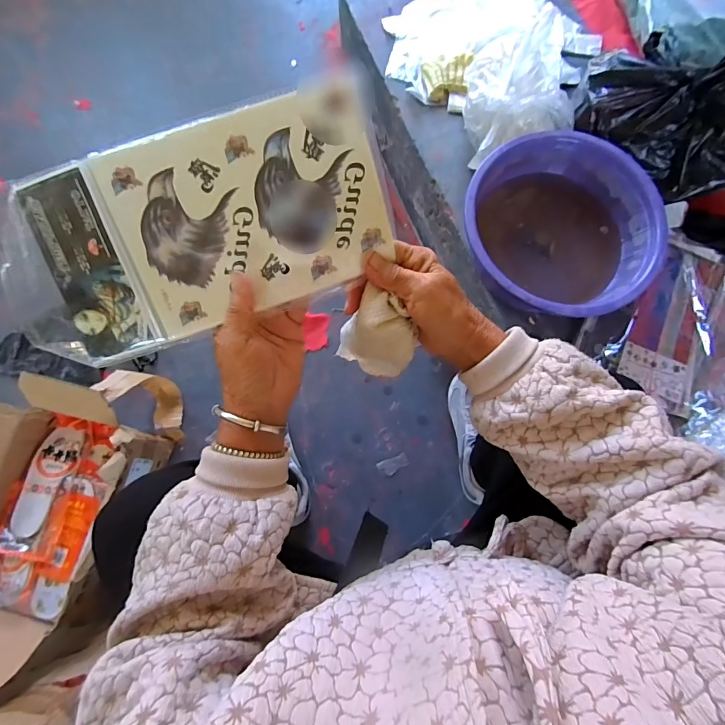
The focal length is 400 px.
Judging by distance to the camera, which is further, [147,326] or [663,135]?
[663,135]

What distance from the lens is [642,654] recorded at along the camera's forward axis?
19.7 cm

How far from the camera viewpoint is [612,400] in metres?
0.30

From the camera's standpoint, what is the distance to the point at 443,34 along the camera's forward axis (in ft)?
2.50

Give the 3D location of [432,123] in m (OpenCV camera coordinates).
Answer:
(0.130, -0.441, 0.743)

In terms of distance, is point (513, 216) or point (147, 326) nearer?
point (147, 326)

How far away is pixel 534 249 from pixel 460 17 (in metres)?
0.50

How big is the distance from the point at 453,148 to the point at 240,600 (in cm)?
75.6

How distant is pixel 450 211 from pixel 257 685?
692mm

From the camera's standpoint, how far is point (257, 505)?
299 mm

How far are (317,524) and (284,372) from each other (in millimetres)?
515

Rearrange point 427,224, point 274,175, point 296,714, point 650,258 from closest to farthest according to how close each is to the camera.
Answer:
1. point 296,714
2. point 274,175
3. point 650,258
4. point 427,224

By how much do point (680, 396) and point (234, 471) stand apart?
682mm

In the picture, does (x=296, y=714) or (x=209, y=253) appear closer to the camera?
(x=296, y=714)

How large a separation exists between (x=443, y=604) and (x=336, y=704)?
0.259 ft

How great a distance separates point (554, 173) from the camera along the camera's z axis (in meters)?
0.66

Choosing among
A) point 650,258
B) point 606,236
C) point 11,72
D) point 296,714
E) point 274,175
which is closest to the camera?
point 296,714

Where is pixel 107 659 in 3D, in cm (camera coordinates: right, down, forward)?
(-16.0, 18.6, 25.2)

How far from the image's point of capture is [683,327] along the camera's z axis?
2.086ft

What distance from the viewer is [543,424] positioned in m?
0.31

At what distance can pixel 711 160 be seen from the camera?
0.63 meters

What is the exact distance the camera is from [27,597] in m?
0.57

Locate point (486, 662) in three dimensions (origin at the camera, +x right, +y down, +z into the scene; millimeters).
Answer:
(64, 155, 207)
